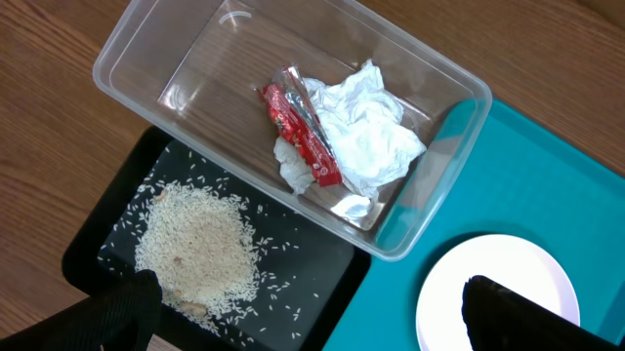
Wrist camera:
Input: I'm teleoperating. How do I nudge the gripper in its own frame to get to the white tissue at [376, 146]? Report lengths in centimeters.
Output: right by 6.8; down by 5.2; forward by 25.6
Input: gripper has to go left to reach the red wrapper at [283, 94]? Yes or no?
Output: yes
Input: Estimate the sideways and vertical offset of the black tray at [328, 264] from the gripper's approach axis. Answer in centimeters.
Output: right by 1.7; down by 17.8
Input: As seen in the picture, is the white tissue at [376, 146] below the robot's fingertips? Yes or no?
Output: no
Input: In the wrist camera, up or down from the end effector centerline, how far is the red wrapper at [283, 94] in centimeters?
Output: up by 0.6
